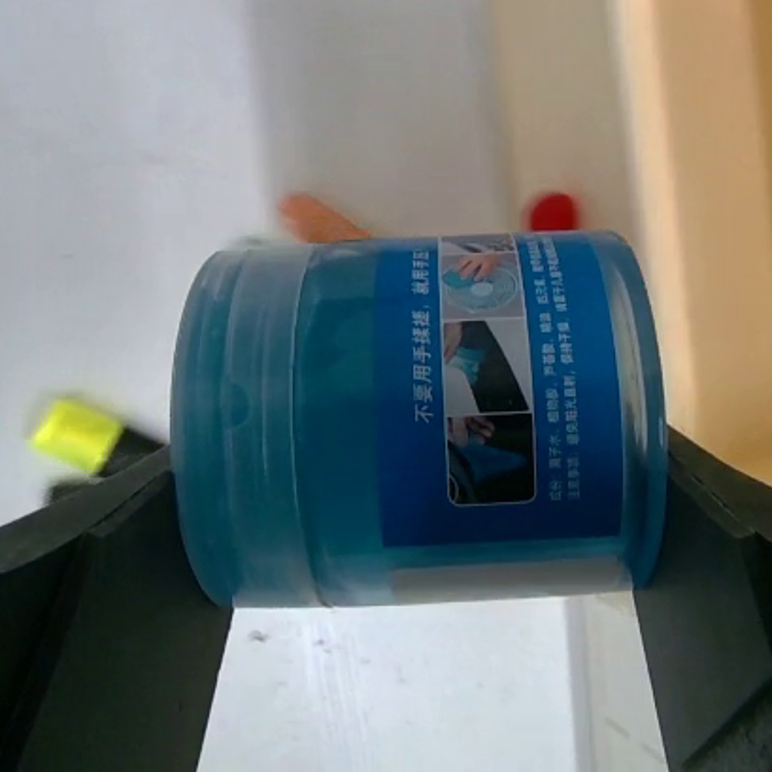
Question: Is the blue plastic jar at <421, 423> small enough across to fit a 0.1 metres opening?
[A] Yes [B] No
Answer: A

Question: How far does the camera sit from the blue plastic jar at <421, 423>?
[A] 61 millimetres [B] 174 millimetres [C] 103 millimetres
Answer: C

